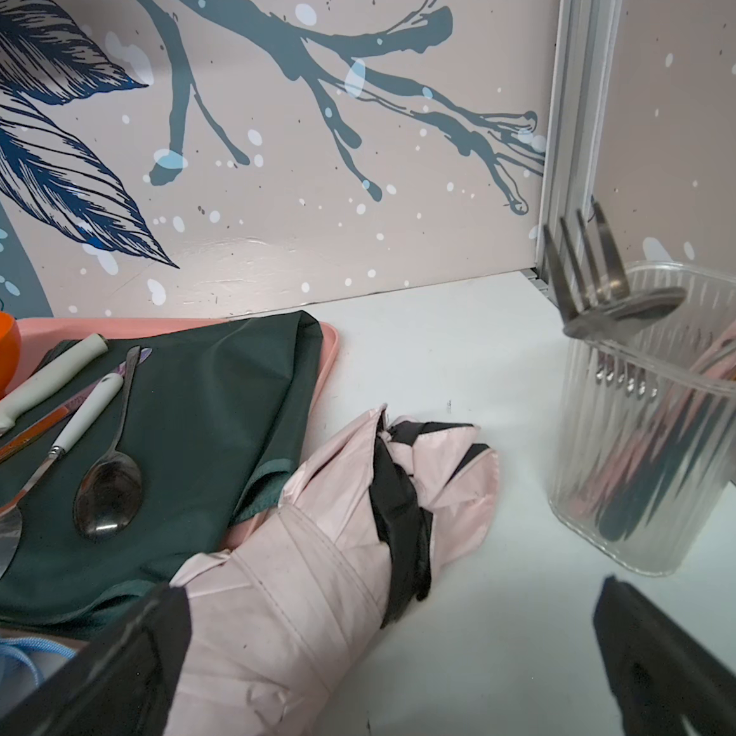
the pink umbrella at column 304, row 576 from gripper fingertips - 3.2 inches.
